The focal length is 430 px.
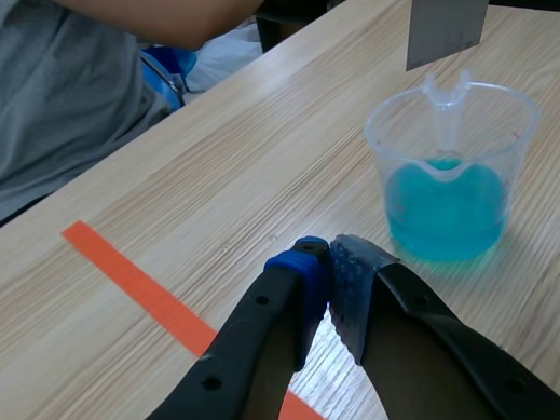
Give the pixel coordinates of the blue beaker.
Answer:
(451, 176)

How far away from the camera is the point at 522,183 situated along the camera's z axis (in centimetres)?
31.1

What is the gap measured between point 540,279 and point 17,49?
662 millimetres

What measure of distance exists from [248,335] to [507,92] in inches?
9.34

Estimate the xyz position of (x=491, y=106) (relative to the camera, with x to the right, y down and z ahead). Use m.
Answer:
(0.131, -0.064, 0.261)

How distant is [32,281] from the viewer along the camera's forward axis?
337 millimetres

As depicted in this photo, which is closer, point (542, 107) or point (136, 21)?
point (542, 107)

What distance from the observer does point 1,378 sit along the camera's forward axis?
0.277 m

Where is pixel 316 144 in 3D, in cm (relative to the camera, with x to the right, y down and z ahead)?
(3.4, -6.0, 39.6)

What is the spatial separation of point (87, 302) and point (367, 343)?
10.37 inches

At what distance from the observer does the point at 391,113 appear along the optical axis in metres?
0.275

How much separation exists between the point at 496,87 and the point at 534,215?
0.316ft

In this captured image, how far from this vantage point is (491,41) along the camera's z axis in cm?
47.2

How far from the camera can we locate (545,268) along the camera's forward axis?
10.07 inches

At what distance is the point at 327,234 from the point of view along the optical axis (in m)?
0.311

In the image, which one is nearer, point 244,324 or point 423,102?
point 244,324

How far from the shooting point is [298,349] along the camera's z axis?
10.7 centimetres

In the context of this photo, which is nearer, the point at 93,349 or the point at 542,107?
the point at 93,349
